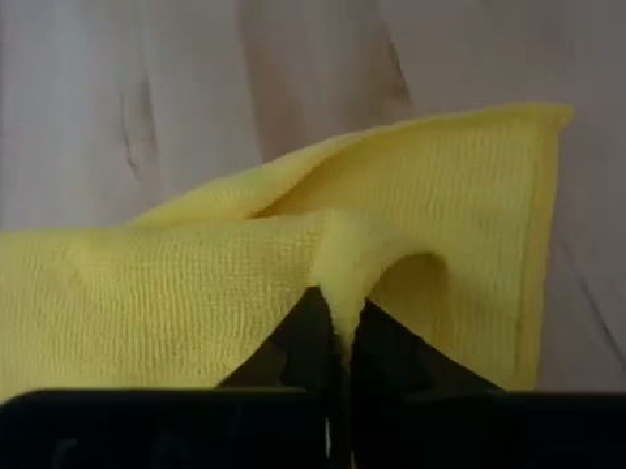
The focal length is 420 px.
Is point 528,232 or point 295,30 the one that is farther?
point 295,30

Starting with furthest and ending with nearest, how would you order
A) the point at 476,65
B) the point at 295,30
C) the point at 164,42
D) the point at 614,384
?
1. the point at 164,42
2. the point at 295,30
3. the point at 476,65
4. the point at 614,384

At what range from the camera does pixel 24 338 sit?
13.3 centimetres

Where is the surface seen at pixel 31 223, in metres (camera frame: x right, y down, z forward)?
(-0.122, -0.005, 0.179)

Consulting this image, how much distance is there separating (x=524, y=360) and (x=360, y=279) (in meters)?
0.047

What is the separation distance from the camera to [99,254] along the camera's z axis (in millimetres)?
130

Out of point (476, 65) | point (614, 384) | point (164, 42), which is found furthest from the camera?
point (164, 42)

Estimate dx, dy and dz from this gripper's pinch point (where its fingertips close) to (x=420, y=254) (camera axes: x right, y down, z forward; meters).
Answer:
(0.022, -0.015, 0.004)

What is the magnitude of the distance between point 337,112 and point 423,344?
0.285ft

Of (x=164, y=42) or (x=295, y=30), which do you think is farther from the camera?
(x=164, y=42)

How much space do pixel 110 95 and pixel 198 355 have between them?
0.393 feet

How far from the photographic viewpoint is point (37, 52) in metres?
0.197

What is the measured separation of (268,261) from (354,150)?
0.042m

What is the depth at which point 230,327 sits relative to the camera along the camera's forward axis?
0.118 meters

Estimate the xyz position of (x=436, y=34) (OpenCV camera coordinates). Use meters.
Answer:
(0.037, -0.061, 0.130)

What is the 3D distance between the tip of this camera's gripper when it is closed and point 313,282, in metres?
0.010

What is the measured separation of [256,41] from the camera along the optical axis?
153 millimetres

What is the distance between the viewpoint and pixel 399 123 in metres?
0.125

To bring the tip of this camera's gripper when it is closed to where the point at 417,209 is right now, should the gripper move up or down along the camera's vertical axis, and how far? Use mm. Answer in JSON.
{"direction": "up", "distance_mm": 27}

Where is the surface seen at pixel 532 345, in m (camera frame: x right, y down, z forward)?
(0.055, 0.028, 0.106)

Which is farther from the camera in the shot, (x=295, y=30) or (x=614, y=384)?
(x=295, y=30)

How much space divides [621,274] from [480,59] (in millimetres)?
69

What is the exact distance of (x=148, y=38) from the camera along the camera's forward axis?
172 mm

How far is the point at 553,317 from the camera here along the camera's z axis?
0.107 m

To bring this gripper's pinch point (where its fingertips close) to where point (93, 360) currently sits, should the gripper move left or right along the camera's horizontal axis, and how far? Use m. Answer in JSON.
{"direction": "left", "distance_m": 0.074}

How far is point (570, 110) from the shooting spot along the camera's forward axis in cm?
11.3
